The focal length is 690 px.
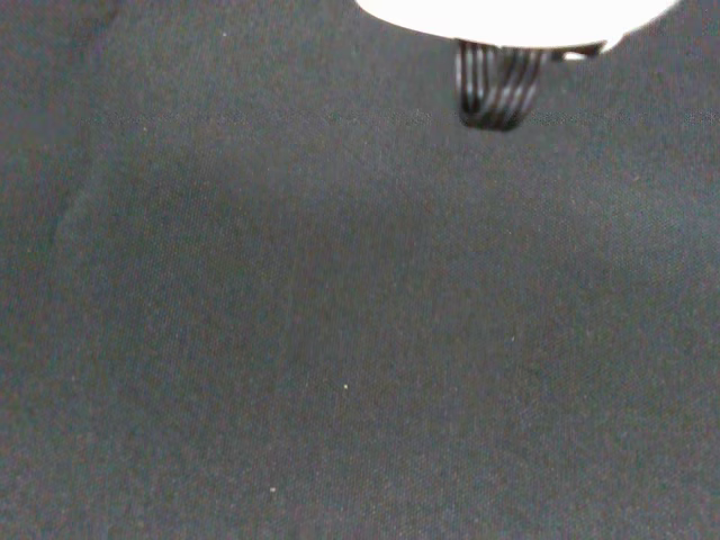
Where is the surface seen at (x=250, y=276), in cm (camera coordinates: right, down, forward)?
(-2.7, 0.1, 16.5)

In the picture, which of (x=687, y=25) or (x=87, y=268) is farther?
(x=687, y=25)

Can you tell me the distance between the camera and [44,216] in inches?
6.47

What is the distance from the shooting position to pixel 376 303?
0.17m

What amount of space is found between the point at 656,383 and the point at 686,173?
5.5cm

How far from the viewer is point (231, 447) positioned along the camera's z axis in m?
0.16

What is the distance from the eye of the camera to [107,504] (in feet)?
0.50

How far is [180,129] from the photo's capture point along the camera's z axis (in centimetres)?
17.0

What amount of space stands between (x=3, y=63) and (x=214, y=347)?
8.8 cm

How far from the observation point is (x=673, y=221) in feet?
0.57

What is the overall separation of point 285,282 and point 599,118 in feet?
0.30

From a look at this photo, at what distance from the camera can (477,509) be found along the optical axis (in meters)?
0.16

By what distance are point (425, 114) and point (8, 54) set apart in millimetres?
104

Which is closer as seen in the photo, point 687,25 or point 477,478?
point 477,478

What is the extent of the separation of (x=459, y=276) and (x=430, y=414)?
0.03 metres

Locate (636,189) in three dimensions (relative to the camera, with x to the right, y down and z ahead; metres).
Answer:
(0.069, -0.021, 0.176)

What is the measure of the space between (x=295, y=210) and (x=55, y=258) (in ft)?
0.19

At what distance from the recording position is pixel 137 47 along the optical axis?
6.83 inches

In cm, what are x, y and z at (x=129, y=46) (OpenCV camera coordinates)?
(-5.8, -5.6, 17.3)

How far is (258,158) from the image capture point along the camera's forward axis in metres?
0.17
